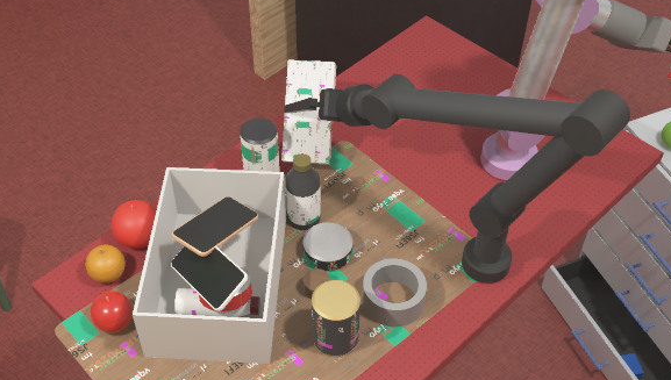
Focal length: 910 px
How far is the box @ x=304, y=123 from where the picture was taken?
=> 5.4 feet
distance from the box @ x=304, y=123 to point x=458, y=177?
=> 1.0 feet
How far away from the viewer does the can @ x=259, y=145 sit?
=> 5.2 feet
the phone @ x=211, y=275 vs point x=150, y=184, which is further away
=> point x=150, y=184
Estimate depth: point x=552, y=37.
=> 4.8 feet
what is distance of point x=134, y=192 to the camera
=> 9.5 feet
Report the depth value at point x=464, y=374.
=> 8.1 feet
